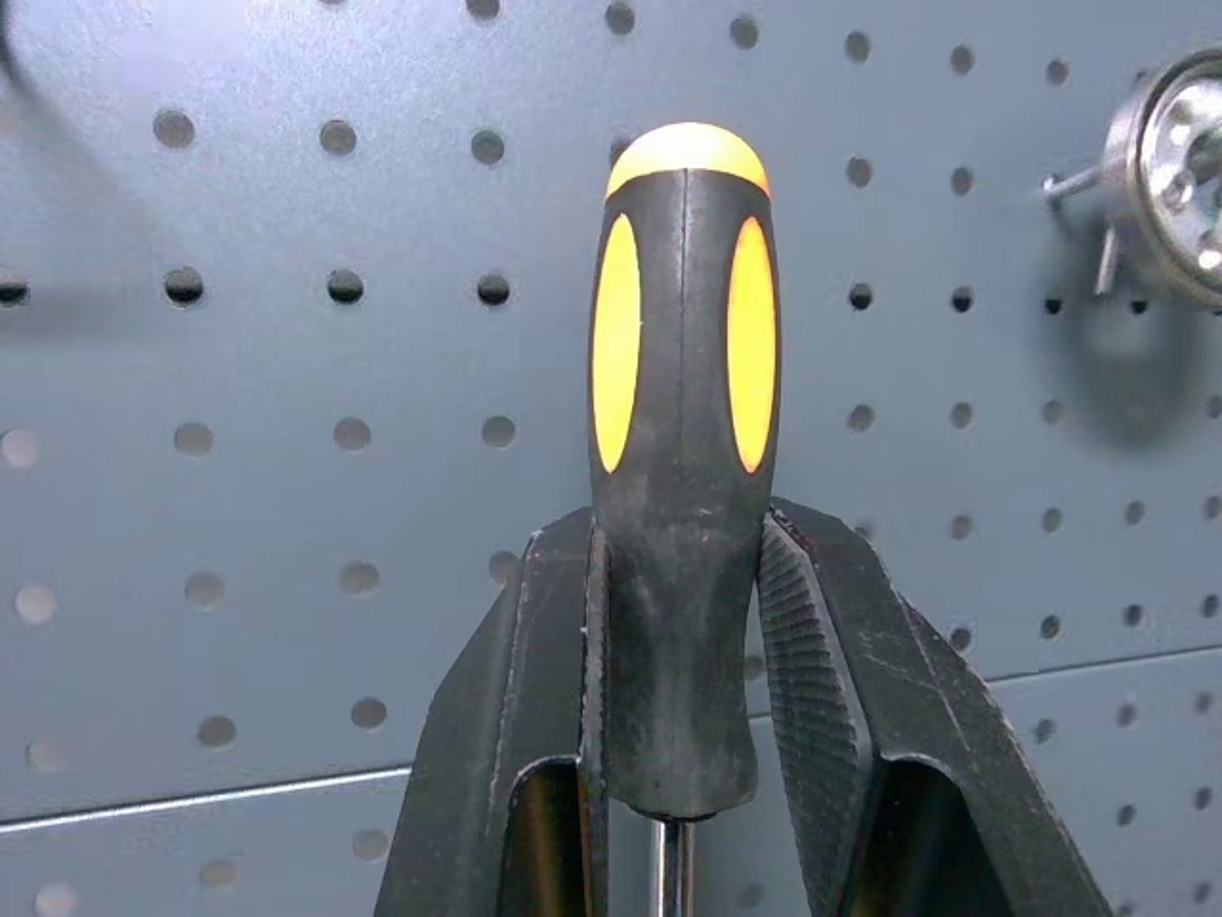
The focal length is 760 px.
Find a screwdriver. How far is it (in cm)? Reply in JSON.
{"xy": [684, 329], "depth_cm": 8.7}
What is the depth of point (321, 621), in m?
0.152
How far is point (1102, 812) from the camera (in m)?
0.210
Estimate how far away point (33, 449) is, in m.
0.137
